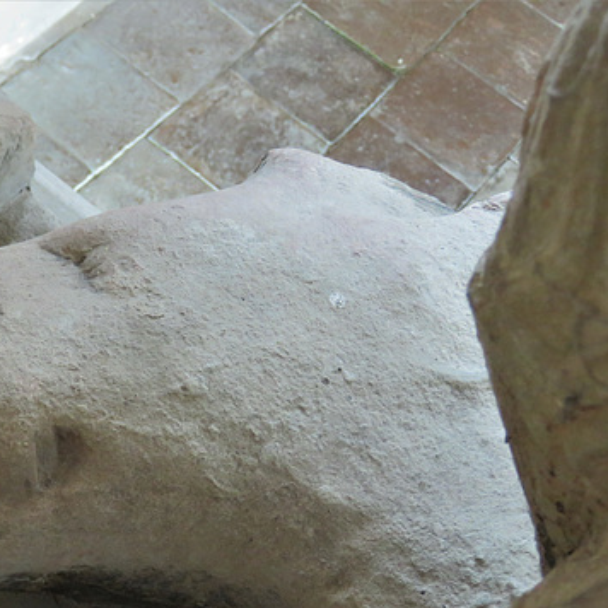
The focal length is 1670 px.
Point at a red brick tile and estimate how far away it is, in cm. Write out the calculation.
Location: (231, 132)
Endpoints: (152, 135), (318, 135)
Apparent size = 318 - 152 = 166 px
True size ≈ 24.0 cm
Depth = focal length × true size / apparent size = 1670 × 24.0 / 166 = 241.4 cm
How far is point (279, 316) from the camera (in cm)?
139.2
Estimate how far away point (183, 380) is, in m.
1.363
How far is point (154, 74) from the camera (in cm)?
247.9
